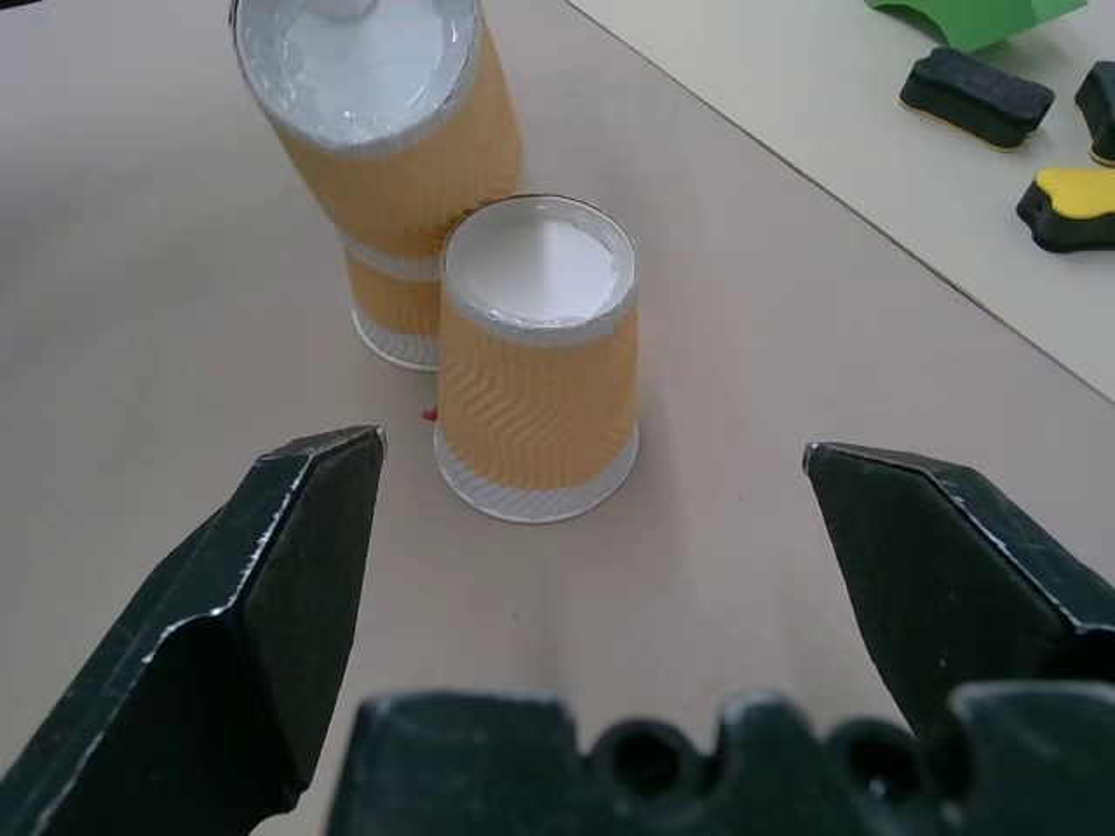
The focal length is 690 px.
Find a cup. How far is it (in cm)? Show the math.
Location: (535, 436)
Opposite edges: (536, 195), (536, 521)
Apparent size = 521 − 195 = 326 px
True size ≈ 10.4 cm
Distance = focal length × true size ÷ apparent size = 690 × 10.4 ÷ 326 = 22.0 cm
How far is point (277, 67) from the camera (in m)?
0.172
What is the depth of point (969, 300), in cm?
30.4
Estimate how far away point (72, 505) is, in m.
0.228
